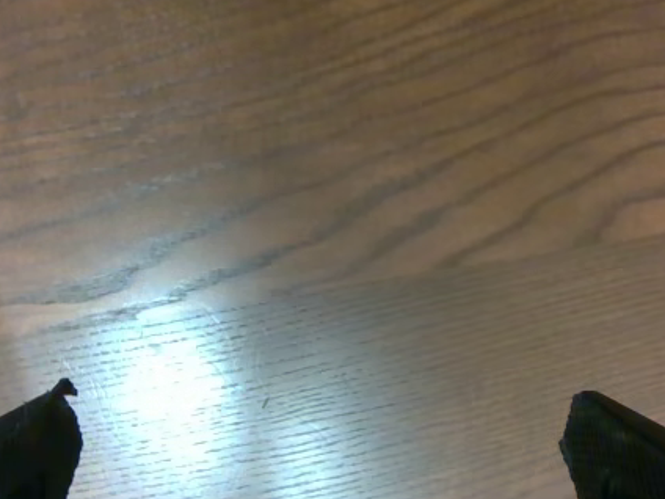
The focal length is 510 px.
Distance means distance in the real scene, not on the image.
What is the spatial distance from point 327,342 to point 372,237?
0.188 ft

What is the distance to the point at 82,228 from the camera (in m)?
0.223

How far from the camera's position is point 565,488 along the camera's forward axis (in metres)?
0.290

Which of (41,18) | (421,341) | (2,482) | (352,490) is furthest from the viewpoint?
(352,490)

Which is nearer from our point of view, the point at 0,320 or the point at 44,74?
the point at 44,74

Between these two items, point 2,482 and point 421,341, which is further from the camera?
point 421,341

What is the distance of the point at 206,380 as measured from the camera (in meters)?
0.251

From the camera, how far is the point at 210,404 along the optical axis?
0.837 feet

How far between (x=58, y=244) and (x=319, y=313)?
0.403 feet

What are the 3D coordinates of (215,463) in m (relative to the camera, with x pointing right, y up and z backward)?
(-0.062, -0.113, -0.266)

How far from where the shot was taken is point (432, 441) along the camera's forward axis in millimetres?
273

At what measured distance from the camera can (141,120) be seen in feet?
0.692

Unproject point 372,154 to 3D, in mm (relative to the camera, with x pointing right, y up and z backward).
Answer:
(17, 42, -224)

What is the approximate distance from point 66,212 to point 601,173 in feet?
0.791

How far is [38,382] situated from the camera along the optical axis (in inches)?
9.60

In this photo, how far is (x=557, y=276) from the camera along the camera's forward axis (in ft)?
0.817

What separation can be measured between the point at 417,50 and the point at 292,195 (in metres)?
0.080

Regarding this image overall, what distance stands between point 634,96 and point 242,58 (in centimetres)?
17.0

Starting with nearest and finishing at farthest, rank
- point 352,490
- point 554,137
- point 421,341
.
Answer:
1. point 554,137
2. point 421,341
3. point 352,490

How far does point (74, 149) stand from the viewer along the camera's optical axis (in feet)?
0.697

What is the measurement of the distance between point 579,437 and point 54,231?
21.7 cm

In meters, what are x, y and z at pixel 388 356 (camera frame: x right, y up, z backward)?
(0.028, -0.054, -0.255)
